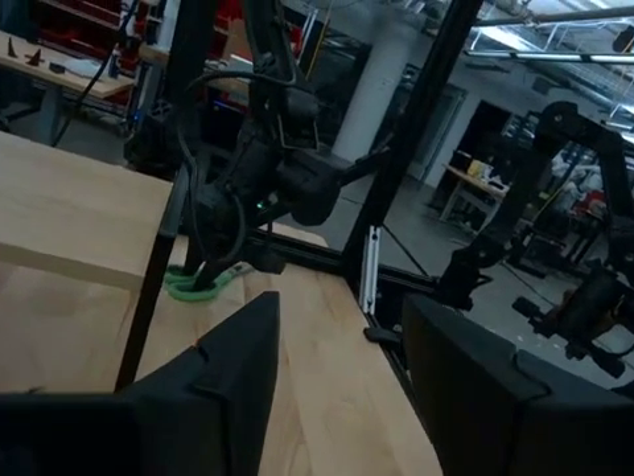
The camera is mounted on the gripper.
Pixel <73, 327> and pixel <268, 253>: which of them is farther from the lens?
Pixel <268, 253> is the more distant one.
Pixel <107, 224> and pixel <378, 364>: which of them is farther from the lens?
Pixel <378, 364> is the more distant one.
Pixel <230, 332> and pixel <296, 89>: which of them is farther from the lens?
Pixel <296, 89> is the more distant one.
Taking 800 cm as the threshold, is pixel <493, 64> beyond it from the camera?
nope
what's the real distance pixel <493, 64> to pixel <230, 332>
The distance is about 540.1 cm.
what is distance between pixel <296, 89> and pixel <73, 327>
approx 34.3 cm
